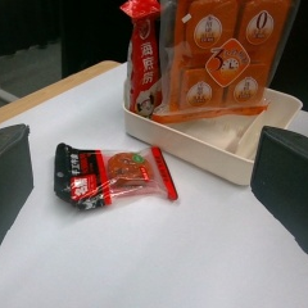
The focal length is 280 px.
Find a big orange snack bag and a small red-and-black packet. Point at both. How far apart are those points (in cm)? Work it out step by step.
Big orange snack bag: pixel (221, 54), depth ≈ 36.2 cm
Small red-and-black packet: pixel (112, 176), depth ≈ 35.5 cm
Gap across the image ≈ 21.3 cm
Depth gap = 36.2 - 35.5 = 0.7 cm
Distance = √(gap across the image² + depth gap²) = √(21.3² + 0.7²) = 21.3 cm
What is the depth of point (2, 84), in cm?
201.2
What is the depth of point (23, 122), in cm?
47.9
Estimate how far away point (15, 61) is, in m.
2.371
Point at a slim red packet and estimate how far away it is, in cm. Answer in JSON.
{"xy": [143, 61], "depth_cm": 38.4}
